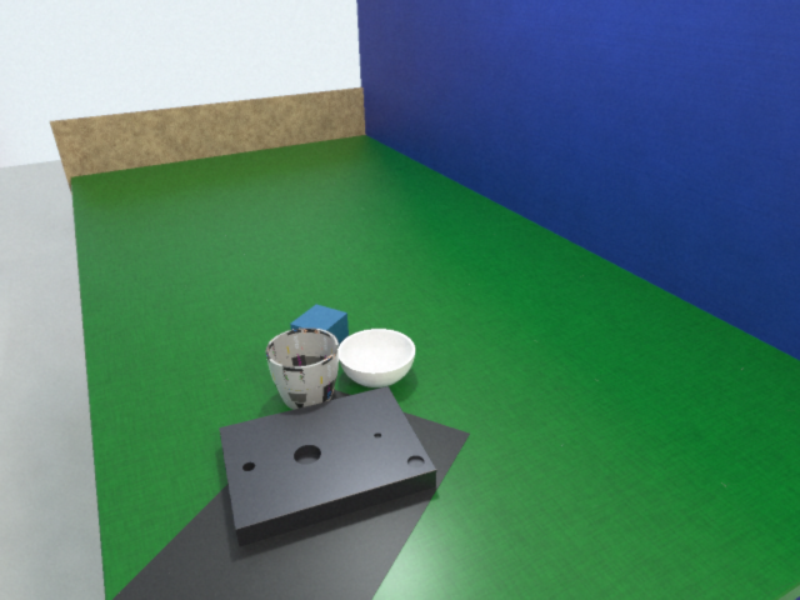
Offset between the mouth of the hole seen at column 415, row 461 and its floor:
0.5 cm
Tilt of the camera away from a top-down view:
61°
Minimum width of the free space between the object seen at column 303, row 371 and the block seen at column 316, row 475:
1.3 cm
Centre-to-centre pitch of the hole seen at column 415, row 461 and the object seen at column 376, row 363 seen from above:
20.5 cm
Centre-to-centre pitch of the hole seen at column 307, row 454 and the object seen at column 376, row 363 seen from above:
19.8 cm
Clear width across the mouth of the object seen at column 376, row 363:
10.1 cm
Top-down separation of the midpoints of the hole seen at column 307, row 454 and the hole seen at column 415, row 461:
12.4 cm
